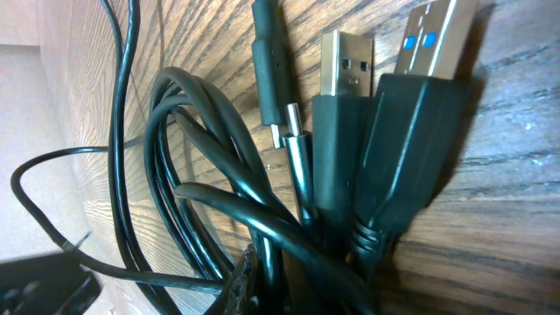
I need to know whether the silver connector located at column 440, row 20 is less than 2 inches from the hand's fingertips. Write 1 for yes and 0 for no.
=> 0
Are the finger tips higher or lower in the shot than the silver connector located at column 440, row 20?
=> lower
